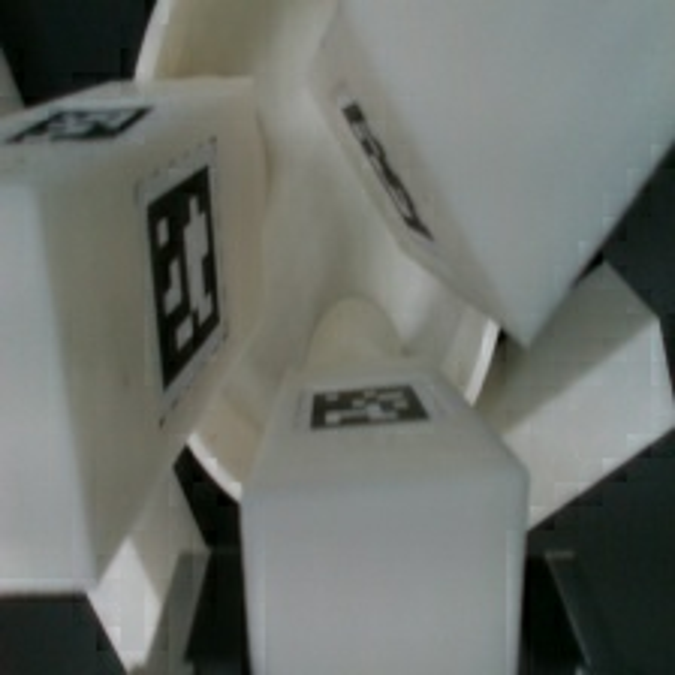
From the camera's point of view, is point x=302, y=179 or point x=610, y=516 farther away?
point x=610, y=516

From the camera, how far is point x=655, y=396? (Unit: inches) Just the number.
5.1

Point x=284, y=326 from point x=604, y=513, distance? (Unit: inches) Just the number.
4.8

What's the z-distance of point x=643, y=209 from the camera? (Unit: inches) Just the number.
5.9

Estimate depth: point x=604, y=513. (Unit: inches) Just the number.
6.8

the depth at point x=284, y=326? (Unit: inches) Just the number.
6.0

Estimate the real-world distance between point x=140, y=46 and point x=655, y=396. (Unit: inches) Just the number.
6.2

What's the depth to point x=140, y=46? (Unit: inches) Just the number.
5.7

